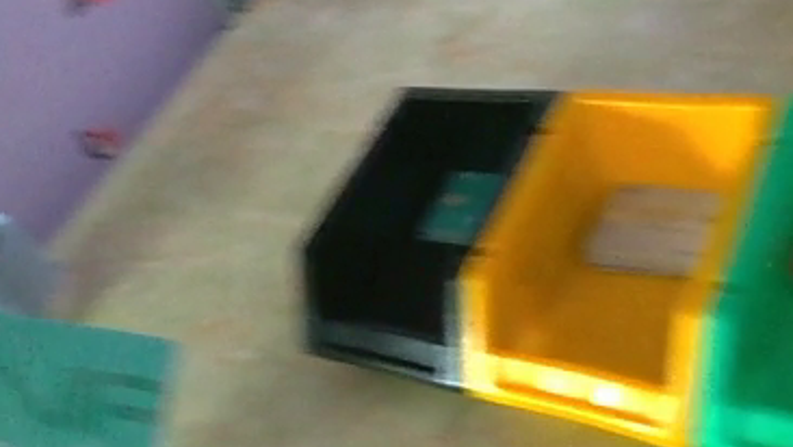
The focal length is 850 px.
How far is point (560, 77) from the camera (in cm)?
62.9
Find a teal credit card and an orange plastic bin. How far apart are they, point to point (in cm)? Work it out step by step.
Teal credit card: pixel (68, 398), depth ≈ 26.5 cm
Orange plastic bin: pixel (573, 339), depth ≈ 47.4 cm
Gap across the image ≈ 19.8 cm
Depth gap = 47.4 − 26.5 = 20.9 cm
Distance = √(gap across the image² + depth gap²) = √(19.8² + 20.9²) = 28.8 cm
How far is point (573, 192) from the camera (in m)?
0.496
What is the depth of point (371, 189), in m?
0.540
